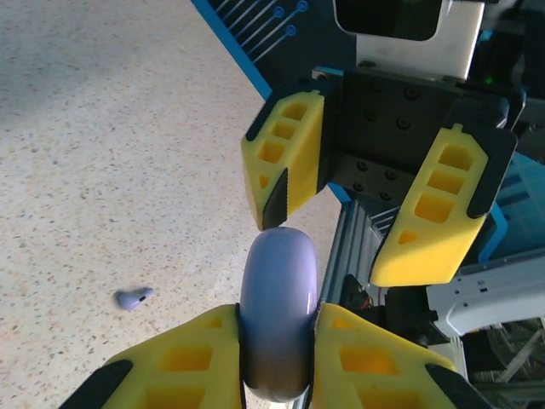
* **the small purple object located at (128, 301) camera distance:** 27.9 centimetres
